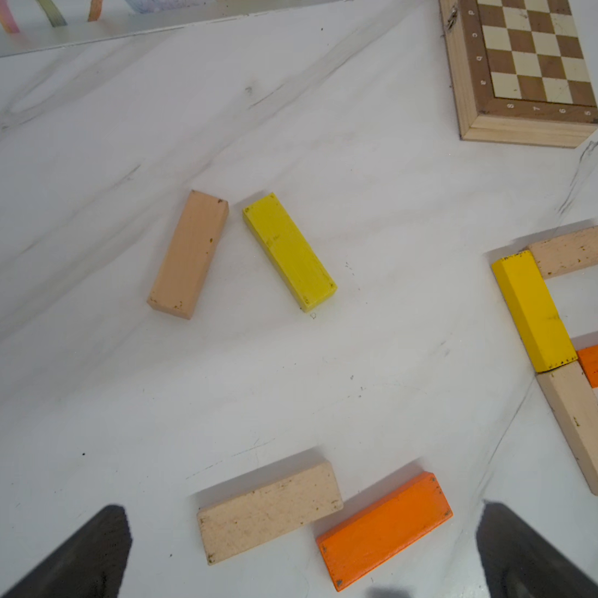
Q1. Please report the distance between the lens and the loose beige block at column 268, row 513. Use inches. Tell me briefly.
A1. Approximately 9.0 inches.

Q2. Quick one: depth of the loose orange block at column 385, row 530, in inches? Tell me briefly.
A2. Roughly 9.3 inches from the viewpoint.

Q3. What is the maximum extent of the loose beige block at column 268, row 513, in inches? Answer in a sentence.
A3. I make the loose beige block at column 268, row 513 about 3.5 inches.

